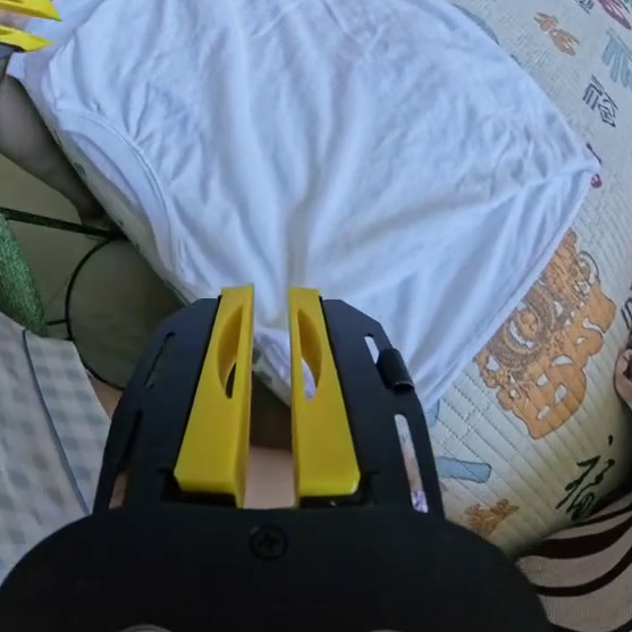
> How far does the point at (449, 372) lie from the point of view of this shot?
23.8 centimeters
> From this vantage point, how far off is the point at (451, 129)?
22.4 centimeters
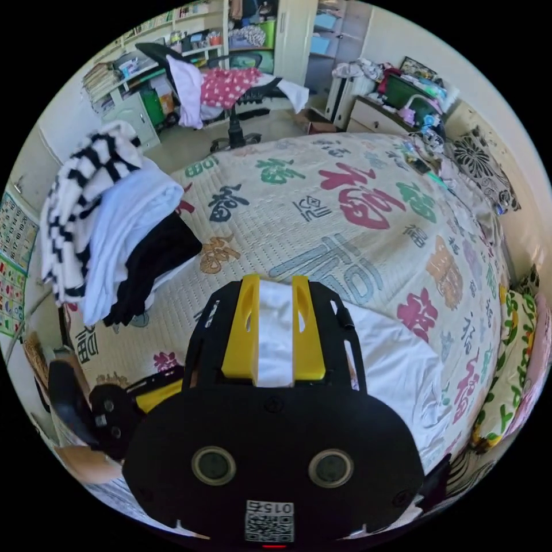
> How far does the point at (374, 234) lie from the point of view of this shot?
27.9 centimeters
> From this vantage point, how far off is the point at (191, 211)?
27.1 centimeters
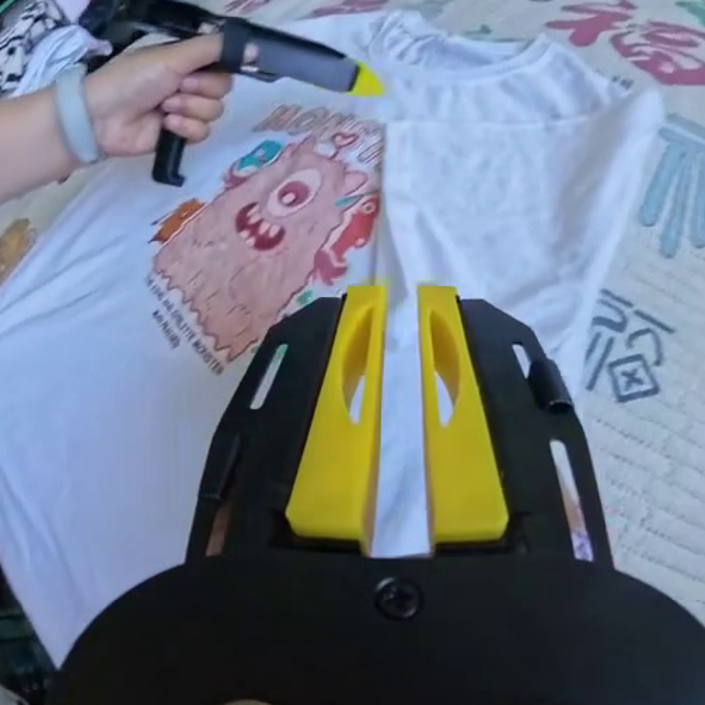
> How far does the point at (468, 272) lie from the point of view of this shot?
24.2 centimeters
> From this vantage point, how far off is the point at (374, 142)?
30.2 centimeters
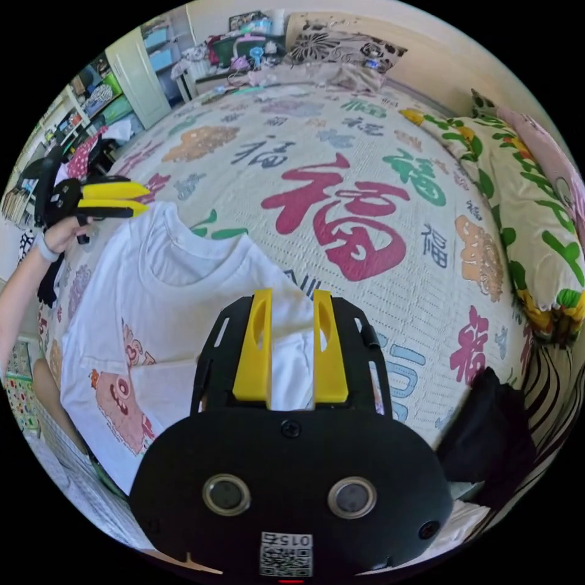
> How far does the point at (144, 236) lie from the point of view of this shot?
22.5 centimeters
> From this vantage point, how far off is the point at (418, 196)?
24.0 centimeters
